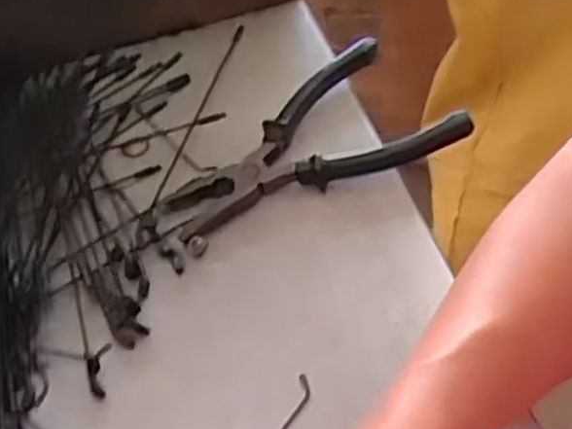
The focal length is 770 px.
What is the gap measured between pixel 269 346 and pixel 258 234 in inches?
3.02

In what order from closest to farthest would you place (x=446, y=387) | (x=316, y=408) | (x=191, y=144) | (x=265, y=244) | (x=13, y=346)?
(x=446, y=387)
(x=316, y=408)
(x=13, y=346)
(x=265, y=244)
(x=191, y=144)

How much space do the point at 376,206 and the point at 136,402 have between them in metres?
0.168

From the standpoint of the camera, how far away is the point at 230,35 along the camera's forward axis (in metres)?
0.541

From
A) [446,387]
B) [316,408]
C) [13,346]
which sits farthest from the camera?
[13,346]

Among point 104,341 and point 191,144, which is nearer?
point 104,341

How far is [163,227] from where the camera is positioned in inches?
16.78

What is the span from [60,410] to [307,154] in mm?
190

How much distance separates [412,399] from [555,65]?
0.918 meters

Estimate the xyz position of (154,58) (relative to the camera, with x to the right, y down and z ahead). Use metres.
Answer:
(-0.081, -0.096, 0.484)

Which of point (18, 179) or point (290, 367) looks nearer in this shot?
point (290, 367)

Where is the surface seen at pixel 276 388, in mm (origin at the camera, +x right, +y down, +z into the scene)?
(-4, 81, 355)

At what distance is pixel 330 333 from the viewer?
14.84 inches

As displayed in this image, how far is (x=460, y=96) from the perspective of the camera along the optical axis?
1.102 metres

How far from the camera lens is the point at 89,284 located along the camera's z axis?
15.87 inches

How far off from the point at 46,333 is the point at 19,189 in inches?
3.82

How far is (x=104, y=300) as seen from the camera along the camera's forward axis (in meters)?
0.399

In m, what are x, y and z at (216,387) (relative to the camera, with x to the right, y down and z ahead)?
(-0.032, 0.081, 0.359)

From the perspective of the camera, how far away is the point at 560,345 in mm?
297

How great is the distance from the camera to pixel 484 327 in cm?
26.4

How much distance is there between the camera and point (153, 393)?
362mm

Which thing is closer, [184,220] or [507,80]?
[184,220]

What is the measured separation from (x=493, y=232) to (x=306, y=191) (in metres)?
0.141
